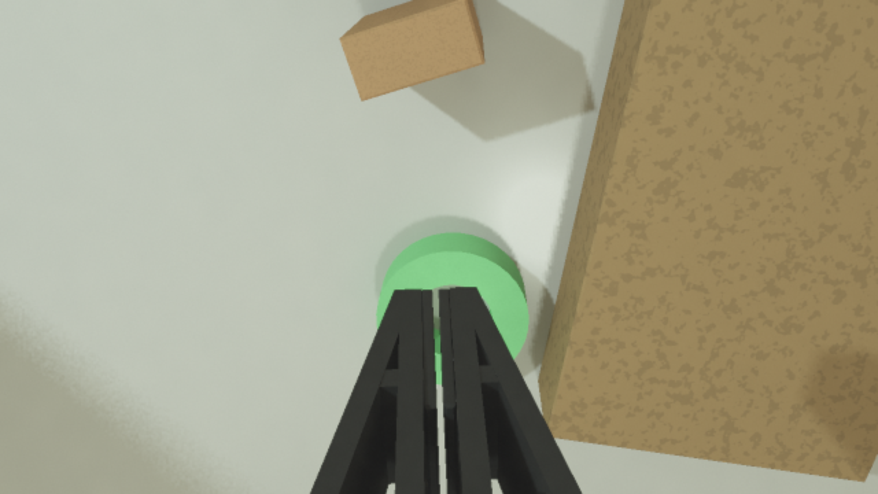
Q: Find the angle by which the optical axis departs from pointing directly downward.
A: approximately 23°
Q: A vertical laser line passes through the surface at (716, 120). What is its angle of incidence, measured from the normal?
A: approximately 0°
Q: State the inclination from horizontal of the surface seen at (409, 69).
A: approximately 0°
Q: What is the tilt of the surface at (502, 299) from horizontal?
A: approximately 0°
